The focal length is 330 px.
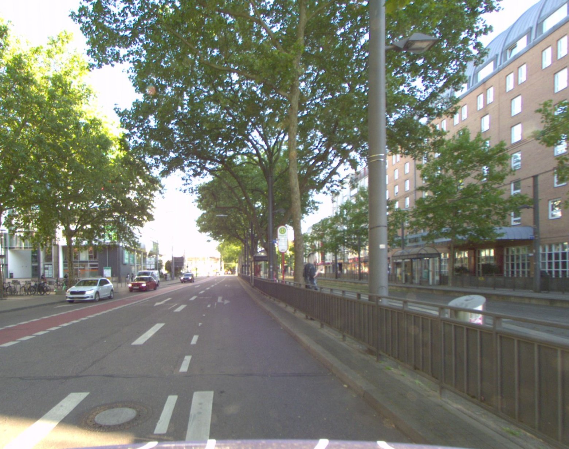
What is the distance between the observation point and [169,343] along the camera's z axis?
7169 millimetres

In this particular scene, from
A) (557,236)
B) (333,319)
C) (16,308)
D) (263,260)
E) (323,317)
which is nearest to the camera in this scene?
(333,319)

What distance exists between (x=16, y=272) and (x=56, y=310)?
2371 inches

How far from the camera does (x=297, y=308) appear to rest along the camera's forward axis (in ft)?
33.4

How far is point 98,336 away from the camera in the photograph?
7901mm

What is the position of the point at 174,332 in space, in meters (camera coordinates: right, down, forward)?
(-3.03, 2.96, 8.45)

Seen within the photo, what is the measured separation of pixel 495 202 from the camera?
26.0m

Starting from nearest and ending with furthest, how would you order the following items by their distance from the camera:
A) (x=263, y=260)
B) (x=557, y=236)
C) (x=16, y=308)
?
(x=16, y=308) → (x=263, y=260) → (x=557, y=236)

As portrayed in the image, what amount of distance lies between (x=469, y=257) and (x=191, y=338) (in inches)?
1772

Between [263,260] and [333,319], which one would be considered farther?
[263,260]

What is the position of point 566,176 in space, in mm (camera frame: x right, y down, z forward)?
(12237, -1896, 18649)

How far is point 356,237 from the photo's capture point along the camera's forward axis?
1909 inches

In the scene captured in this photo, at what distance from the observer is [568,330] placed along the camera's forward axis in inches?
419

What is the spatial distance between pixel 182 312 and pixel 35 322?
560cm

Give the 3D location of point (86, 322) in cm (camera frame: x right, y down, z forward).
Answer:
(-694, 337, 1013)

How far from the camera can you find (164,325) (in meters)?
9.72

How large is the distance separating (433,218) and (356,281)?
46.7 ft

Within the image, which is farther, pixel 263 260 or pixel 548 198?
pixel 548 198

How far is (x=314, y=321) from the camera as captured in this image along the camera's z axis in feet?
27.7

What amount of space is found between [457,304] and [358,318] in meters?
13.7

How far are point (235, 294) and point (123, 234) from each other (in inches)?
736

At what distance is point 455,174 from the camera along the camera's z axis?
25295 mm

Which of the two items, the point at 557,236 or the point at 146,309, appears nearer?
the point at 146,309
